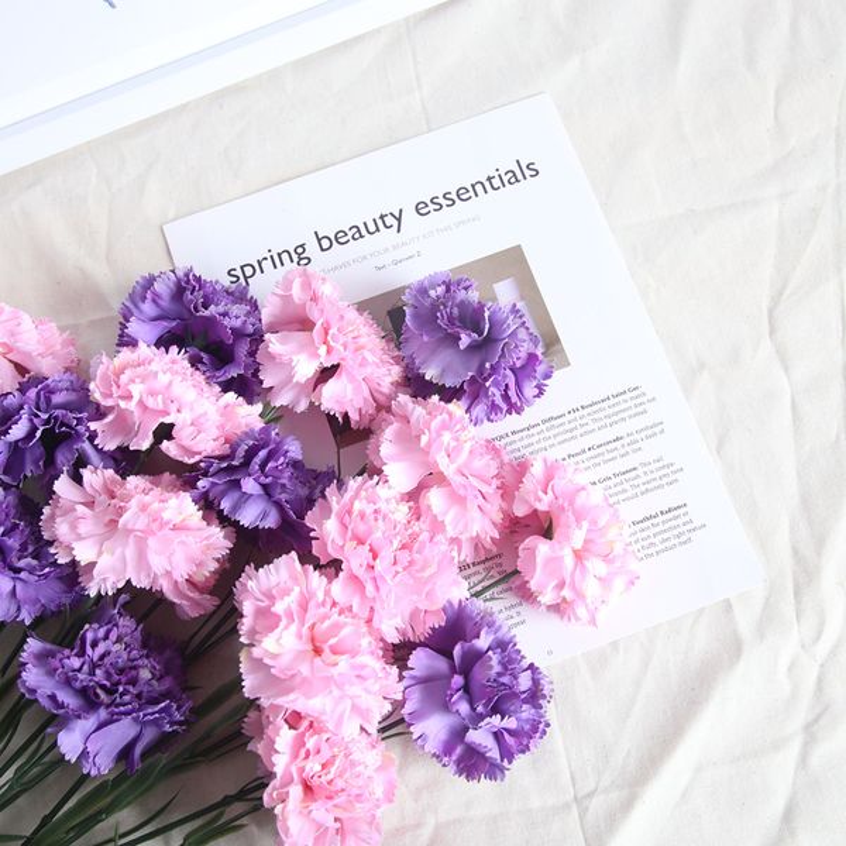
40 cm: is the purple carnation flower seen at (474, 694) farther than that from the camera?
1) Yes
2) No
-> 1
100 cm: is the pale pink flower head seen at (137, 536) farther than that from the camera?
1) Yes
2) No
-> 2
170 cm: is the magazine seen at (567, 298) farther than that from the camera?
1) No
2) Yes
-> 1
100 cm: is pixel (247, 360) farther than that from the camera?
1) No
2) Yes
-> 1
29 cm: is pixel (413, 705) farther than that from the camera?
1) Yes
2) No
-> 1
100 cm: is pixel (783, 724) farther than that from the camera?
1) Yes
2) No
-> 2
